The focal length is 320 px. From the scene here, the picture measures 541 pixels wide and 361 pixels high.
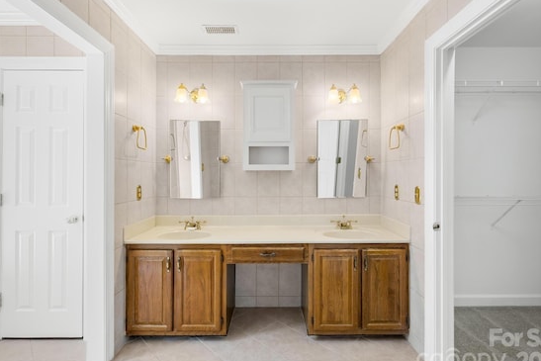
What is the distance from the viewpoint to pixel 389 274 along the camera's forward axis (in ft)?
8.02

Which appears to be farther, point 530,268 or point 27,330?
point 530,268

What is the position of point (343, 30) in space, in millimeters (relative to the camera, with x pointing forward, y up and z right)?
(2724, 1274, 621)

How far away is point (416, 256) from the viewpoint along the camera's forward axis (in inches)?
91.4

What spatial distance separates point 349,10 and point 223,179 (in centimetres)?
178

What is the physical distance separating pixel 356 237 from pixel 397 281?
1.58 ft

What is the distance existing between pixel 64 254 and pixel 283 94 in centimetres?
218

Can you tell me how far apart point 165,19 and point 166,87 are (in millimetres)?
674

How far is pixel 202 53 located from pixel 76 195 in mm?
1627

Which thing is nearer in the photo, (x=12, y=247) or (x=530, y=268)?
(x=12, y=247)

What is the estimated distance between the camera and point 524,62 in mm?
3020

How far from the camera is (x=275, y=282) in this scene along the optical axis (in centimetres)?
312

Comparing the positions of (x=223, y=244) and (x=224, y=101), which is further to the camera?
(x=224, y=101)

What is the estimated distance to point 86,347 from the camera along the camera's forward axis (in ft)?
7.72

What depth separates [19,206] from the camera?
2501 millimetres

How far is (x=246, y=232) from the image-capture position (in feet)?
8.89

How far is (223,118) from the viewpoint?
122 inches

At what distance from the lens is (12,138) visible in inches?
97.6

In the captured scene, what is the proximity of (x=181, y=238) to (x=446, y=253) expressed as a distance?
207 cm

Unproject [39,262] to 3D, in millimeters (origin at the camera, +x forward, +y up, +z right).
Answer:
(2527, -629, -1775)

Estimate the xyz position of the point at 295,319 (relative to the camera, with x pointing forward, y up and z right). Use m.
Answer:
(2.84, -1.21, 0.22)
